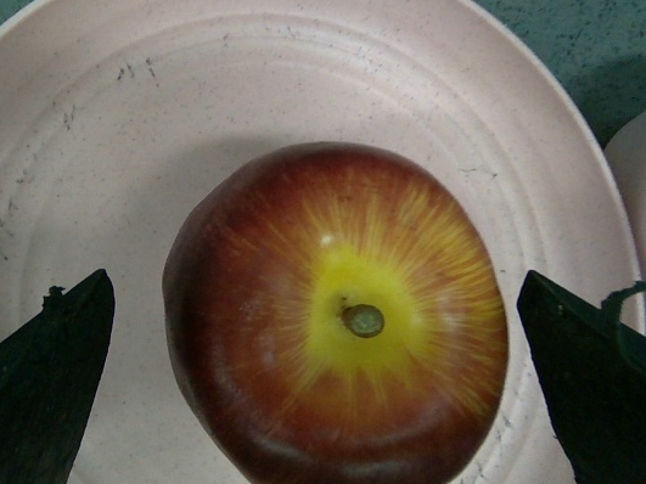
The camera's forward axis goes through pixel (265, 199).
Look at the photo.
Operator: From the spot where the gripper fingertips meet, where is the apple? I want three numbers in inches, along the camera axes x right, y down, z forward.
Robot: (0.1, 0.2, -0.5)
